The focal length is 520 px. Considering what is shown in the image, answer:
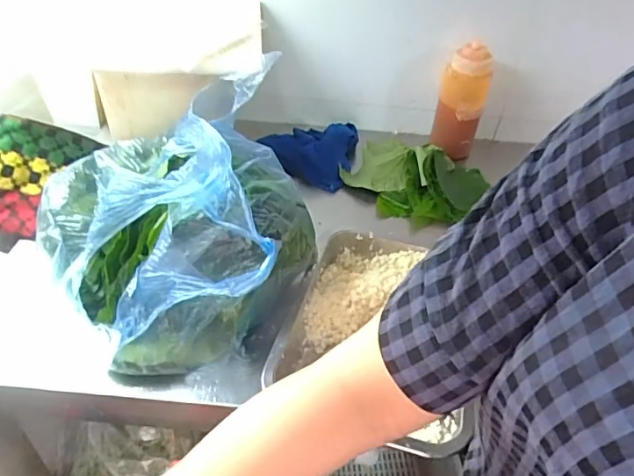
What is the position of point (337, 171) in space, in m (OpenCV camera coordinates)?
(0.030, -0.096, 0.760)

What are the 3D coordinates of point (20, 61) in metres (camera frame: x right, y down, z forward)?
(-0.427, -0.255, 0.754)

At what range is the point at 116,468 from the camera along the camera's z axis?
762 mm

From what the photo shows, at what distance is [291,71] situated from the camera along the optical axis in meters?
0.817

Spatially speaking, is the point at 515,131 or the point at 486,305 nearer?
the point at 486,305

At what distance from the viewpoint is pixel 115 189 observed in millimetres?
462

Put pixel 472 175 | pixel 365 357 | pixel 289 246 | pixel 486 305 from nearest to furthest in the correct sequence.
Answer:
pixel 486 305, pixel 365 357, pixel 289 246, pixel 472 175

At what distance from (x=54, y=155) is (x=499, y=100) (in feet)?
2.146

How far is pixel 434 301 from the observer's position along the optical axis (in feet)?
0.892

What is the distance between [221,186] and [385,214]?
0.310 m

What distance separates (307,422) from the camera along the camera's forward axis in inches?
12.12

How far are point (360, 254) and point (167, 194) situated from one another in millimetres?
266

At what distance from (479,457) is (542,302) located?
19.4cm

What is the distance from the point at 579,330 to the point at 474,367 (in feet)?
0.208

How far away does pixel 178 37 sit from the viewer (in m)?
0.726

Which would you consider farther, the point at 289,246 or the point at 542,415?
the point at 289,246

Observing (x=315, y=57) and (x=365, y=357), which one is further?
(x=315, y=57)

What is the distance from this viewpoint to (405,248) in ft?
2.037

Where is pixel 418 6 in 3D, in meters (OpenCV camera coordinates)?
(0.150, -0.342, 0.772)

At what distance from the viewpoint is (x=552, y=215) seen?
0.235m

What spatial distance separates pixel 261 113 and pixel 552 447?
71.8 centimetres

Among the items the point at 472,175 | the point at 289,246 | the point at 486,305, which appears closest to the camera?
the point at 486,305

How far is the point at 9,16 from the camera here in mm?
671
